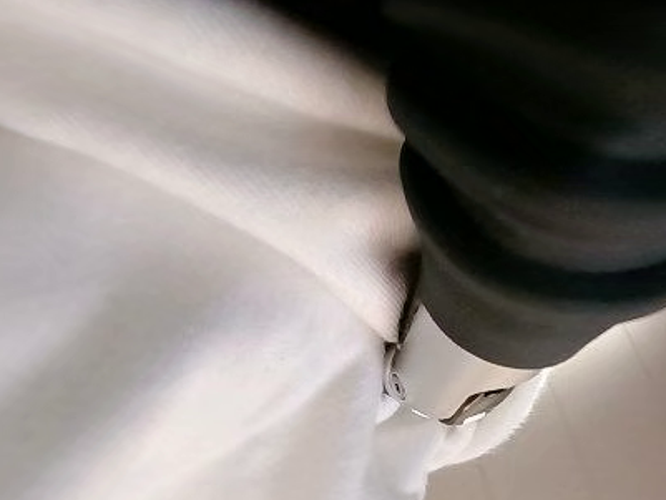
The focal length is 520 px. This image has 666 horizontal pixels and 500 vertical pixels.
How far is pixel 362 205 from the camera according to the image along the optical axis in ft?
0.246

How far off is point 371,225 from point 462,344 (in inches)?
0.88

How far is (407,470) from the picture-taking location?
0.357 ft

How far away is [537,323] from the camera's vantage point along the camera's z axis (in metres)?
0.079

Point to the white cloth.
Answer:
(58, 399)

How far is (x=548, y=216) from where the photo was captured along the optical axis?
0.059 meters

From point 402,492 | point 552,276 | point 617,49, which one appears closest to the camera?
point 617,49

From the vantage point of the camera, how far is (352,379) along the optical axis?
9.2 cm

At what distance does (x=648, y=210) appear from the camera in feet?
0.183

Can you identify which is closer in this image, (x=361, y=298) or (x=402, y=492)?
(x=361, y=298)

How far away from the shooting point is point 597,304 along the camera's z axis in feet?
0.240

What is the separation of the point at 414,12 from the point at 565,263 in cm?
3.7

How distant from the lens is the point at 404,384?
0.098 m

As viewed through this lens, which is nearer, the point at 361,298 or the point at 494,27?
the point at 494,27

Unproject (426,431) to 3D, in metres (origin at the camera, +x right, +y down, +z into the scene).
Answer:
(0.020, 0.039, 0.108)

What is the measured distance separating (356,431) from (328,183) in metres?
0.049

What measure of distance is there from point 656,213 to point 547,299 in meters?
0.020

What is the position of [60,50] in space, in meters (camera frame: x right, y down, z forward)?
(-0.042, -0.030, 0.083)
